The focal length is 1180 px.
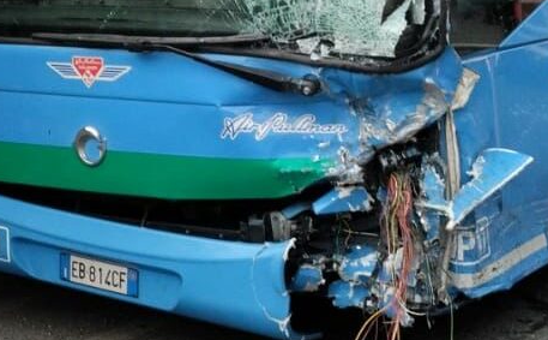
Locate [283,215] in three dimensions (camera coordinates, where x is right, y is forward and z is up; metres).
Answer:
(0.03, 4.28, -0.17)

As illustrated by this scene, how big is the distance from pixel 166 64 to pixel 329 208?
778 millimetres

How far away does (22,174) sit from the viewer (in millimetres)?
4774

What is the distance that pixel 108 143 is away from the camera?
4440 millimetres

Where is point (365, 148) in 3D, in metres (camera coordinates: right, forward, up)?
(0.32, 4.18, 0.08)

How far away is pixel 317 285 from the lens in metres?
4.36

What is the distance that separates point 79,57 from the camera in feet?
14.5

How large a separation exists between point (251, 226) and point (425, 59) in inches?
34.4

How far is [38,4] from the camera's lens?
4604 mm

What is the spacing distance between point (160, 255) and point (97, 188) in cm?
37

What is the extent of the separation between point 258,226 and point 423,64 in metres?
0.84

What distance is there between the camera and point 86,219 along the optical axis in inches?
184

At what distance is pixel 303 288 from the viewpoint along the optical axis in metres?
4.38

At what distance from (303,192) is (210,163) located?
0.36m

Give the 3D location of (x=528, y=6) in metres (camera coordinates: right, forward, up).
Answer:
(1.04, 4.79, 0.66)

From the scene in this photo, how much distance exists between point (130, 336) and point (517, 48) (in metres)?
2.14

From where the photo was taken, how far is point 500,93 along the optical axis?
15.2 ft

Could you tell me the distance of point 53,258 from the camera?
4.81 m
